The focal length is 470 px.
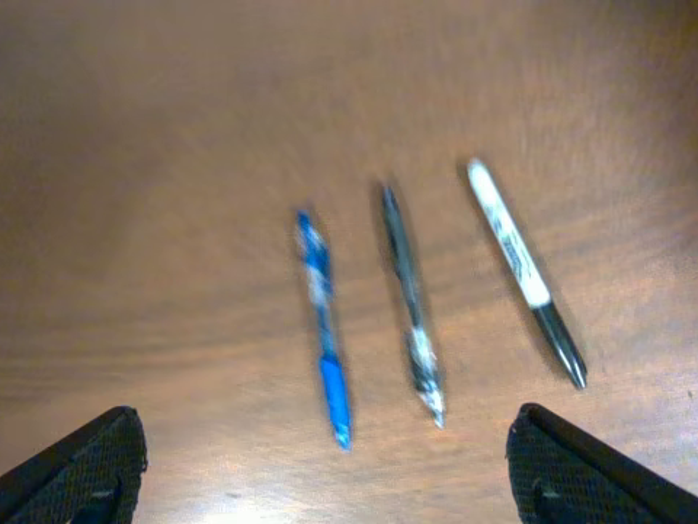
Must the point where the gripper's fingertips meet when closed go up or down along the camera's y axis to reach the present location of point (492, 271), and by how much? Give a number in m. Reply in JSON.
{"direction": "up", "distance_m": 0.028}

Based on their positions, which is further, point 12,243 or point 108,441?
point 12,243

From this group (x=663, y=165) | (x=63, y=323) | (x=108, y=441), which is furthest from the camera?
(x=63, y=323)

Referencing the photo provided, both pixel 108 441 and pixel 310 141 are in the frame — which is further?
pixel 310 141

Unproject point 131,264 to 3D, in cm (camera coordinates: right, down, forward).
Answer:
(-14.6, 0.1, 31.0)

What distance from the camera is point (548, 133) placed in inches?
10.80

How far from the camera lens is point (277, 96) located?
29.8 cm

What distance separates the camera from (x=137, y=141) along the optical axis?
311 mm

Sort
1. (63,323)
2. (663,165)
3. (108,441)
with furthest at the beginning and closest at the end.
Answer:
(63,323) → (663,165) → (108,441)

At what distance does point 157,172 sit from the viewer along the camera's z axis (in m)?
0.309

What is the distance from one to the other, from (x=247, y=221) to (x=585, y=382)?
0.217 metres

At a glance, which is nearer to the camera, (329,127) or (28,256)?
(329,127)

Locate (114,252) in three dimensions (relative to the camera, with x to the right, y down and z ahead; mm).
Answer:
(-159, -6, 312)

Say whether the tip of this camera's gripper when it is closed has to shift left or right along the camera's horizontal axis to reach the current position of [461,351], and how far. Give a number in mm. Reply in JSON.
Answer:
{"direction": "right", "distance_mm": 70}

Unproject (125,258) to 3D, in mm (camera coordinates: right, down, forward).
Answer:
(-150, -2, 311)

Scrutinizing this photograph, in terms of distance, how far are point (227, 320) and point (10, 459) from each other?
0.627 feet

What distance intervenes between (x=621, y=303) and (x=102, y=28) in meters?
0.374

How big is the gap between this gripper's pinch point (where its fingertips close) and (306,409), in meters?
0.205

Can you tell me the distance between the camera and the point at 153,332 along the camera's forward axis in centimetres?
30.7

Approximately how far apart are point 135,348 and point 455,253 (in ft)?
0.708

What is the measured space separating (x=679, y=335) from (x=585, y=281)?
5.6cm

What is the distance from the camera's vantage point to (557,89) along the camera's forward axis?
27.4 centimetres

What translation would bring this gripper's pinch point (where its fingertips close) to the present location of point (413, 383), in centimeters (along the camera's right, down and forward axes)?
(4.3, 3.8, 18.5)

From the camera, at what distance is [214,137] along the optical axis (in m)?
0.304

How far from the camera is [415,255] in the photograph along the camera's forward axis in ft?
0.930

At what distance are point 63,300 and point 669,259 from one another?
0.378 meters

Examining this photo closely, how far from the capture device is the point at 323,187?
292 mm
